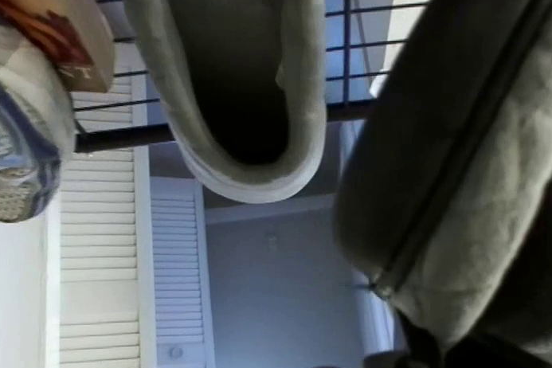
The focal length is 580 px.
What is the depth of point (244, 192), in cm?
32.9
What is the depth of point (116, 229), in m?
1.723
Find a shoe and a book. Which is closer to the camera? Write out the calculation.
Shoe: at (235, 64), depth ≈ 32.0 cm
Book: at (48, 5), depth ≈ 26.4 cm
Depths: 26.4 < 32.0
Closer to the camera: book
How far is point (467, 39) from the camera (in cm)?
11.0
